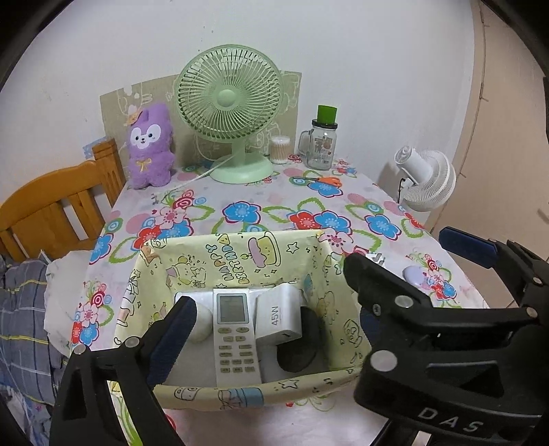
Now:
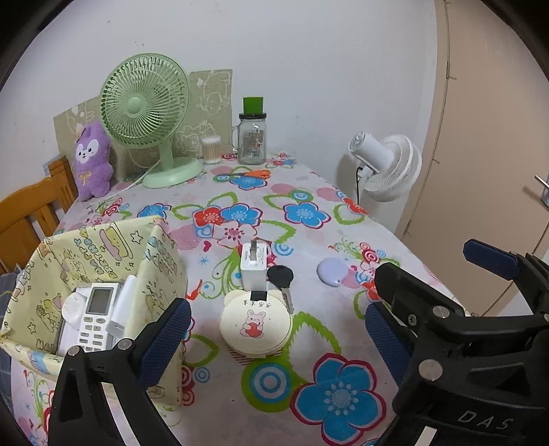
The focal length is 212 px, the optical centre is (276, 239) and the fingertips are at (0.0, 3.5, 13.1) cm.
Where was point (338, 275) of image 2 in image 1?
[419, 280]
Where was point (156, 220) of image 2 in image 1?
[321, 235]
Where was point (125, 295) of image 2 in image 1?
[288, 302]
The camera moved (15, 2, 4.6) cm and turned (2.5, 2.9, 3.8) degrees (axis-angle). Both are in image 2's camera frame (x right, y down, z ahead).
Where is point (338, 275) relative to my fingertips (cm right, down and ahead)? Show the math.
Same point in image 1: (419, 280)
Lens distortion: too large to triangulate
Depth by eye: about 25.0 cm
Right of the camera: about 7.6 cm
Down from the camera: about 4.4 cm
From the fingertips = (right, down, depth) - fingertips = (7.6, 4.4, 25.0) - (0.0, 3.5, 13.1) = (7.6, 0.9, 11.9) cm
Is that point where the fingertips would close? no
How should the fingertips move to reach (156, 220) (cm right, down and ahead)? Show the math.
Same point in image 1: (321, 235)
Lens distortion: too large to triangulate
Depth by eye: about 17.6 cm
Right of the camera: about -11.3 cm
Down from the camera: about -1.9 cm
From the fingertips = (right, down, depth) - fingertips = (-11.3, -1.9, 17.6) - (0.0, 3.5, 13.1) = (-11.3, -5.4, 4.5) cm
Is that point where the fingertips would close? no
